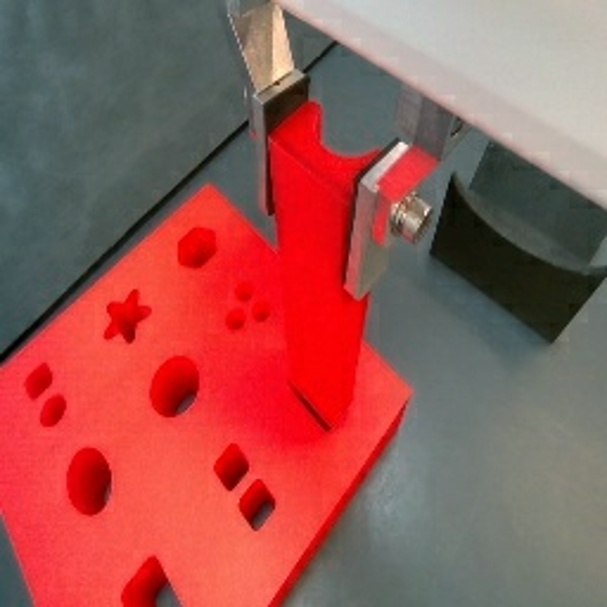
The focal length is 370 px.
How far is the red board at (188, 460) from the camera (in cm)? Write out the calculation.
Actual size ≈ 23.1 cm
Endpoints: (52, 323), (297, 571)
Size in pixels = sqrt((297 - 52)^2 + (571 - 323)^2) = 349 px
Depth = focal length * actual size / size in pixels = 370 * 23.1 / 349 = 24.5 cm
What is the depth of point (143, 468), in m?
0.238
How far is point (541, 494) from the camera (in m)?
0.264
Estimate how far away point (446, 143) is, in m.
0.099
